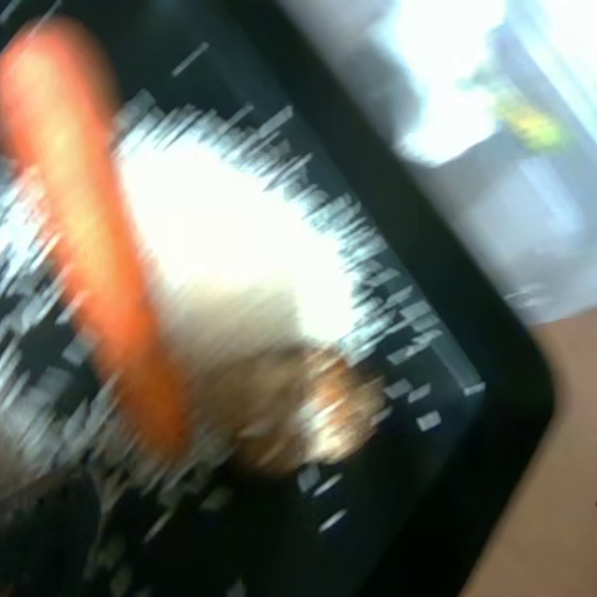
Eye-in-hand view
> hmm, the smooth orange carrot @ (x=47, y=80)... left of my hand or right?
Left.
> Is the black tray @ (x=423, y=490) sitting left or right of the fingertips?
Right.
> I'd like to know the vertical offset, gripper frame, from my fingers' line to the smooth orange carrot @ (x=47, y=80). I need it in meters.
0.061 metres up.
> find the forward offset of the smooth orange carrot @ (x=47, y=80) from the fingertips along the gripper's pointing direction
I need it in meters.
0.099 metres.
> Is the gripper going to be short of the black tray @ (x=423, y=490) even after moving 0.2 metres in the direction it points? True or false?
False.
